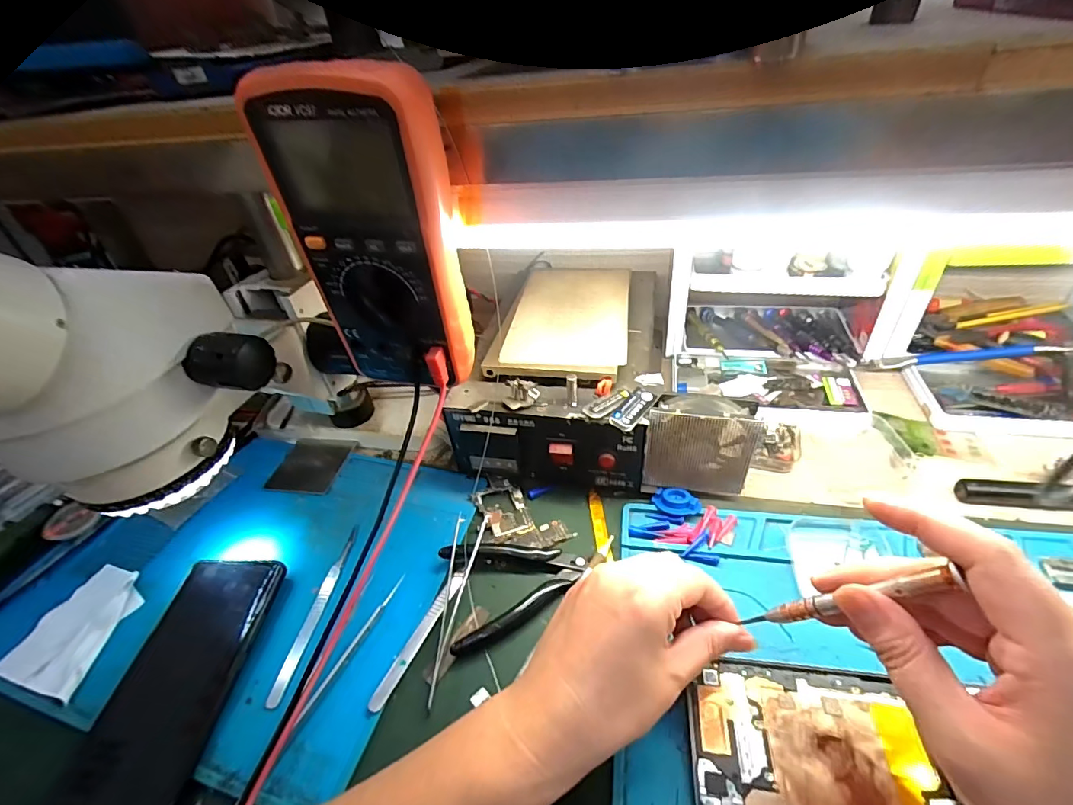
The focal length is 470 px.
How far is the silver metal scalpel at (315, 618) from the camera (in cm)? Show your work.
Endpoints: (355, 528), (269, 710)
Real size: about 14.8 cm
Size in the image = sqrt((355 - 269)^2 + (710 - 528)^2) = 201 px
Distance from the camera = focal length * real size / size in the image = 470 * 14.8 / 201 = 34.6 cm
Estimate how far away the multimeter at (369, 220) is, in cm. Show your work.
Endpoints: (327, 60), (389, 383)
Real size: about 18.5 cm
Size in the image = sqrt((389 - 327)^2 + (383 - 60)^2) = 329 px
Distance from the camera = focal length * real size / size in the image = 470 * 18.5 / 329 = 26.4 cm
